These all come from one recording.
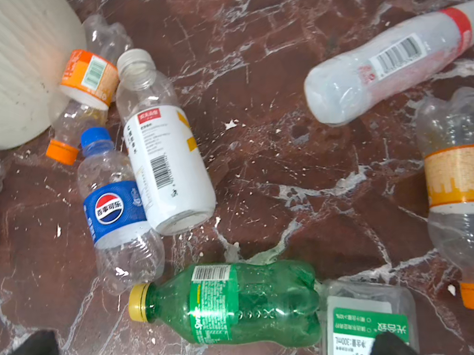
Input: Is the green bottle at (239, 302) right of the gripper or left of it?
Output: Right.
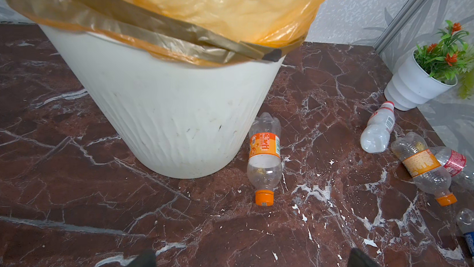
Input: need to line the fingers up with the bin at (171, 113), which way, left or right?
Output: Left.
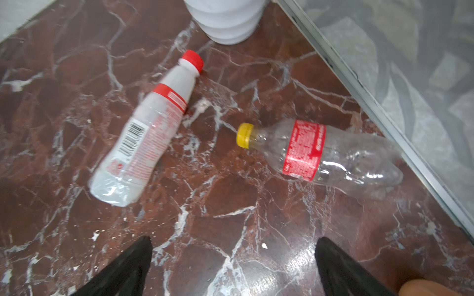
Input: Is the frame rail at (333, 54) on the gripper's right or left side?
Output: Right.
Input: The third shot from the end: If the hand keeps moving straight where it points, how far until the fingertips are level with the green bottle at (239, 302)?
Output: Around 0.11 m.
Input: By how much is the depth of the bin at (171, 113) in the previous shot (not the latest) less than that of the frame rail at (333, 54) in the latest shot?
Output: 0.07 m.
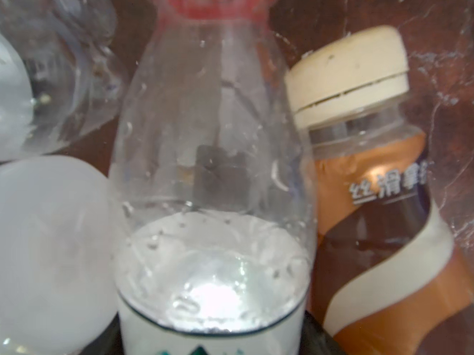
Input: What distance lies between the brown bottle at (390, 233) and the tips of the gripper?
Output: Around 0.07 m.
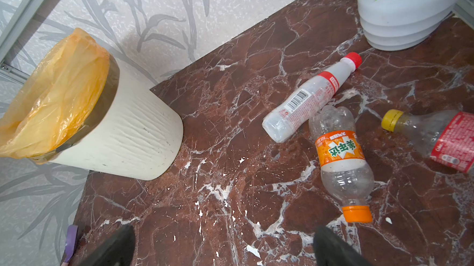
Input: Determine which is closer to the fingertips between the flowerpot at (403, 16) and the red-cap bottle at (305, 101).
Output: The red-cap bottle.
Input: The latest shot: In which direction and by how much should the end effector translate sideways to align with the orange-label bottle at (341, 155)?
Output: Right by 0.16 m.
